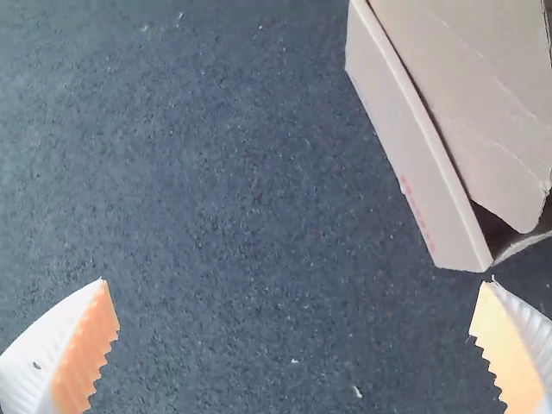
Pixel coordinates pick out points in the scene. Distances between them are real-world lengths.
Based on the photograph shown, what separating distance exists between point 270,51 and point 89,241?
0.166 metres

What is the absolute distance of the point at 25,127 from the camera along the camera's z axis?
0.943ft

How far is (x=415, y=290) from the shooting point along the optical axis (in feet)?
0.876

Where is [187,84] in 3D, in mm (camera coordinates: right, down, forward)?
(-69, -82, 282)

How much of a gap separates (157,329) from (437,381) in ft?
0.570

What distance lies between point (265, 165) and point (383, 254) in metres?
0.085

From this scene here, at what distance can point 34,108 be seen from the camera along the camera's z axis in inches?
11.34

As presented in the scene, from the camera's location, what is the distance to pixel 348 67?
0.265m

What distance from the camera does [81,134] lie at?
0.932ft

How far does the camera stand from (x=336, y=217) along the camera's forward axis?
0.272 m

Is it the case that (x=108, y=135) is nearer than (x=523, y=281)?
No

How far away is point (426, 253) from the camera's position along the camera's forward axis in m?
0.268

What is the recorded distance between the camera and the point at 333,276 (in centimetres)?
27.0

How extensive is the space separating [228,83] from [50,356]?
221 mm

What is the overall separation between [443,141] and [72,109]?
24.1 cm

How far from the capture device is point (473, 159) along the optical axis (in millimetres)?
168

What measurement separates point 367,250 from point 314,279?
3.5 cm

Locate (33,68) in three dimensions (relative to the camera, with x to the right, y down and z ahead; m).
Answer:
(-0.201, -0.112, 0.291)

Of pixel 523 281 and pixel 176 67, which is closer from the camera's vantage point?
pixel 523 281

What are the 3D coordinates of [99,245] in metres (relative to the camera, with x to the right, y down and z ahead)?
(-0.126, 0.019, 0.279)
